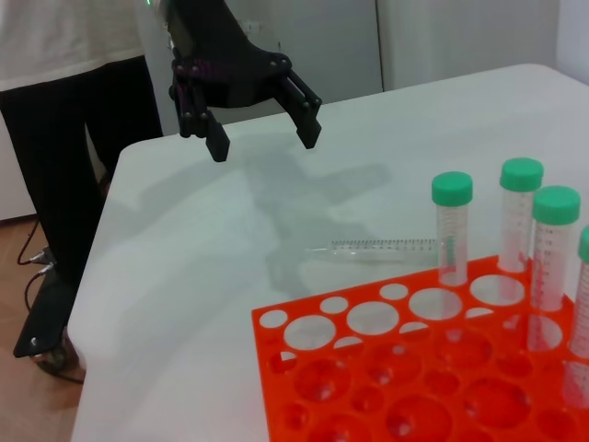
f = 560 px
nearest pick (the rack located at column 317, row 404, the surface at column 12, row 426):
the rack located at column 317, row 404
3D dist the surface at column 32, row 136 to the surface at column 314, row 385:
42 in
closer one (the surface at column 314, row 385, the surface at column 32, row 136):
the surface at column 314, row 385
